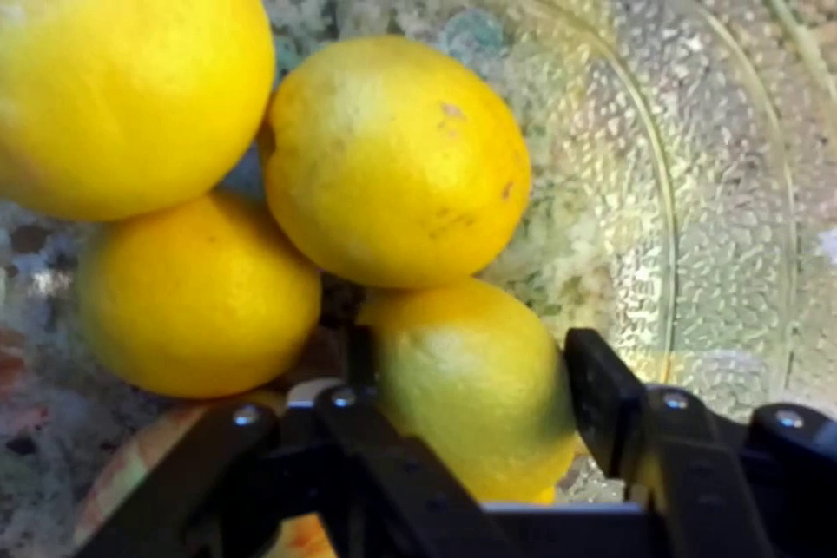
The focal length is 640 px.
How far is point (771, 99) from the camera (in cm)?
14.2
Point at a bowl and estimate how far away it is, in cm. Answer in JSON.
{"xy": [709, 244], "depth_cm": 17.5}
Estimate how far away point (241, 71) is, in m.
0.120
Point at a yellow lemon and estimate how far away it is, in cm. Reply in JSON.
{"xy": [397, 157], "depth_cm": 12.8}
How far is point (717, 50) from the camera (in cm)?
14.5
